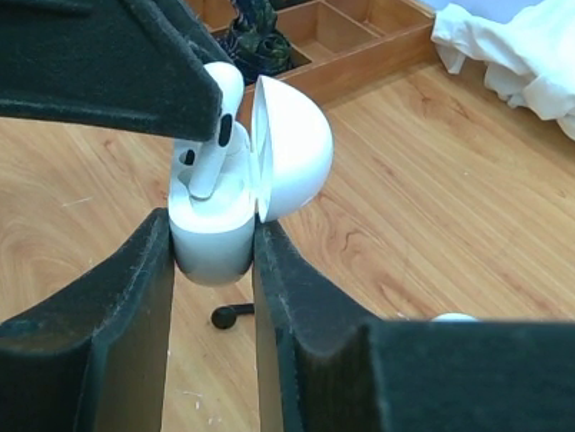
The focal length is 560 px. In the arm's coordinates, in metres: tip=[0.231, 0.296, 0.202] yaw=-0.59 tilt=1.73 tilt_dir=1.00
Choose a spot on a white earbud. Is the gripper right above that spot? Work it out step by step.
White earbud: pixel (209, 159)
Where the gripper would land: (214, 225)
Offset right in the image ≈ -0.003 m
Offset up in the image ≈ -0.003 m
Image right, in the arm's axes = (cos(yaw), sin(yaw)) = (cos(-0.59), sin(-0.59)) = (0.831, -0.556)
Image up, in the arm's axes = (-sin(yaw), cos(yaw)) = (0.556, 0.831)
Move = offset right * image right + offset up * image up = -0.003 * (0.831, -0.556) + (-0.003) * (0.556, 0.831) = (-0.004, -0.001) m
New position = tip + move = (0.231, 0.296) + (-0.004, -0.001) = (0.227, 0.295) m
Length of the move = sqrt((-0.004)^2 + (-0.001)^2) = 0.004 m
Lined up (within 0.02 m)? 0.004 < 0.02, so yes
